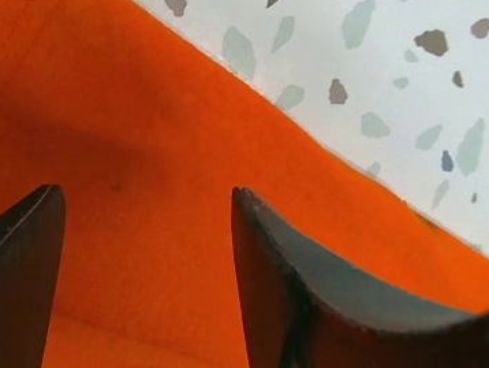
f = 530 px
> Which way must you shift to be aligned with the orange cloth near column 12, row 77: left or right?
Left.
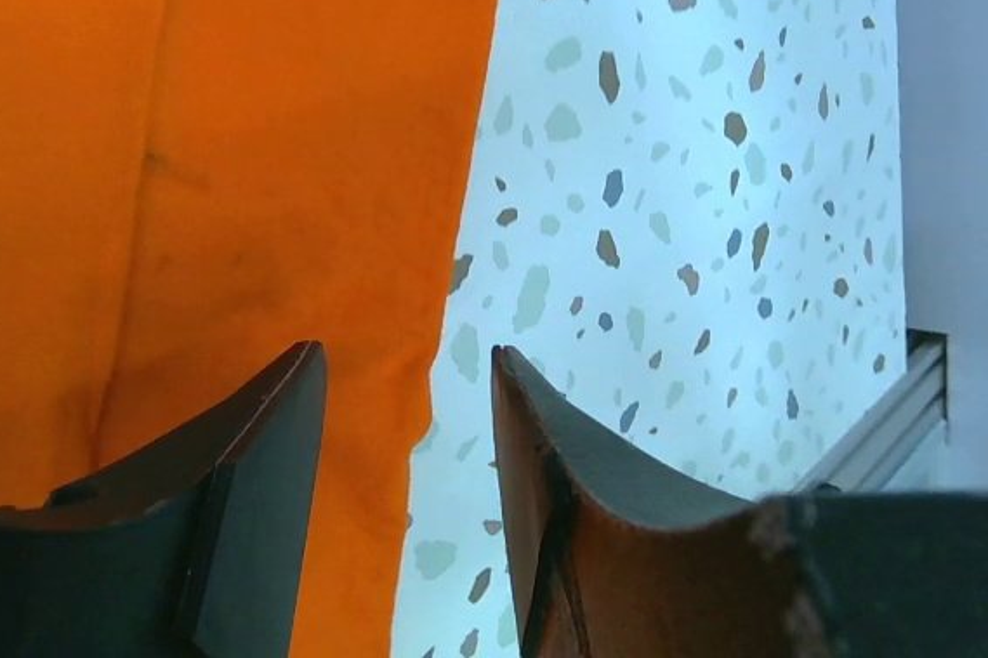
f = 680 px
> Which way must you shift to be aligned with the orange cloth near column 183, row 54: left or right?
Left.
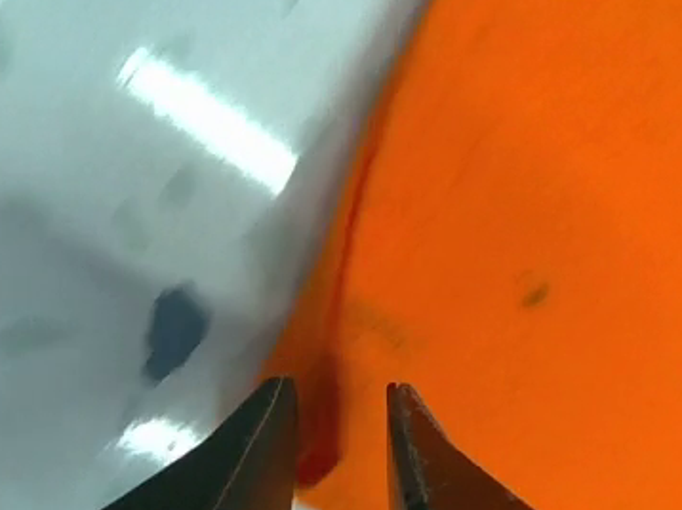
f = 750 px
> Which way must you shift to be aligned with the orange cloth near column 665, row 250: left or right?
Right.
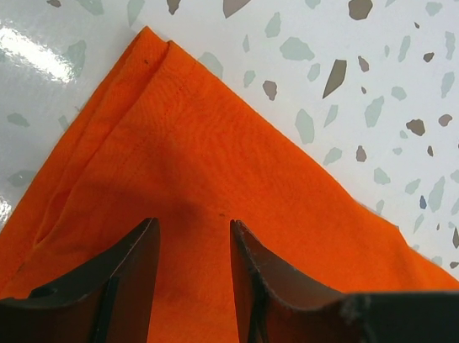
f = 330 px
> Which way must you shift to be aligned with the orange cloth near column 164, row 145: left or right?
Left.
